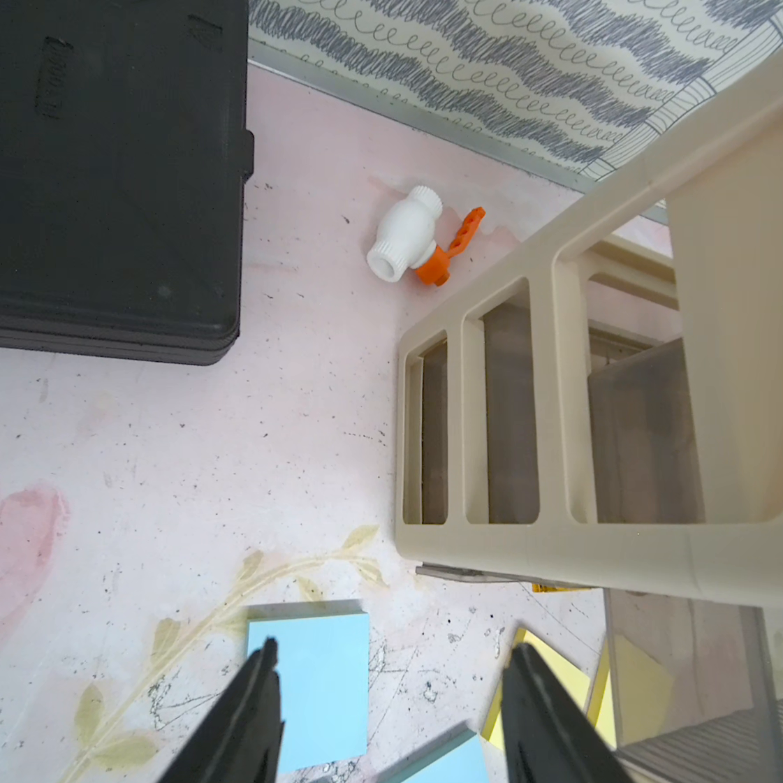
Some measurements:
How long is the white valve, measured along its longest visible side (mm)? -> 75 millimeters.
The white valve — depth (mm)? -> Roughly 356 millimeters from the viewpoint.
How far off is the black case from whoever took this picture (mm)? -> It's 218 millimeters away.
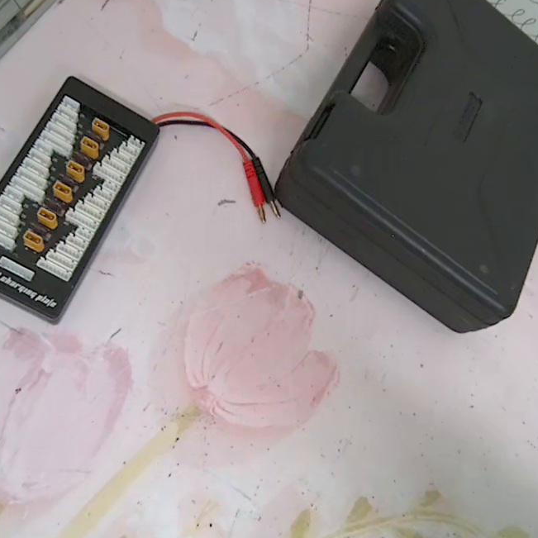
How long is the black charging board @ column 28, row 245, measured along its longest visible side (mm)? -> 141 millimeters.
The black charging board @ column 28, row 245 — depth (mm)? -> Roughly 337 millimeters from the viewpoint.
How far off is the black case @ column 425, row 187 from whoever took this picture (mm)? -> It's 385 millimeters away.
